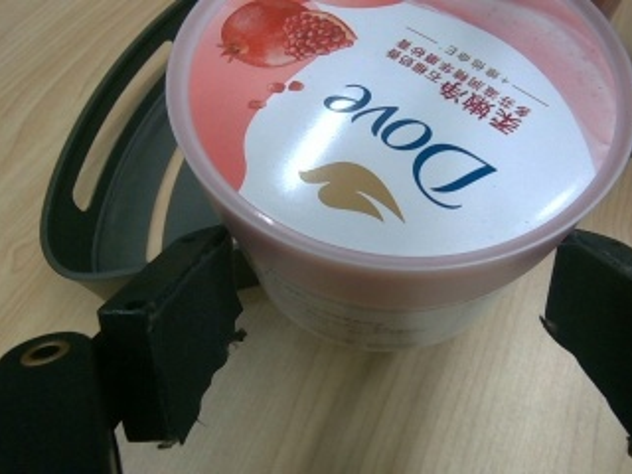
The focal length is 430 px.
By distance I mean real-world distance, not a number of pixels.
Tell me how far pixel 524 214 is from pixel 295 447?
148 mm

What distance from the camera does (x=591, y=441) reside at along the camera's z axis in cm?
16.3

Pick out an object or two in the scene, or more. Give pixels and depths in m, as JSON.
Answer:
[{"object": "tub", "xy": [399, 149], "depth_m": 0.071}]

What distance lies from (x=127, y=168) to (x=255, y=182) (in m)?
0.196

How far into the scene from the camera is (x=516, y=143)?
2.76 inches

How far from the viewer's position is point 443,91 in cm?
7.5

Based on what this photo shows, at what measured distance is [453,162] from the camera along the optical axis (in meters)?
0.070

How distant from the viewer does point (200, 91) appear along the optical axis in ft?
0.262

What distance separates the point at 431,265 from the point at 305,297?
3.5 centimetres

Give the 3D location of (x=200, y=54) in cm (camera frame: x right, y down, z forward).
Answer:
(-2.2, -3.5, 8.3)

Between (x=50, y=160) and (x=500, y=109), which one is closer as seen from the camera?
(x=500, y=109)

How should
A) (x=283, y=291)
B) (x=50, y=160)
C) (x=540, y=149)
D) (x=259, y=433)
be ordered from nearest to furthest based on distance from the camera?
(x=540, y=149) → (x=283, y=291) → (x=259, y=433) → (x=50, y=160)

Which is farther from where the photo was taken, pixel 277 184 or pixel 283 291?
pixel 283 291

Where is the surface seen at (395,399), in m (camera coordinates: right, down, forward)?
(0.034, 0.069, 0.179)

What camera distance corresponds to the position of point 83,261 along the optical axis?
0.209 meters

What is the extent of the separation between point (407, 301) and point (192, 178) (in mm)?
186

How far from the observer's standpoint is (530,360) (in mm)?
180

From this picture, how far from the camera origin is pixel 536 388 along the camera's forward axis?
0.573 feet
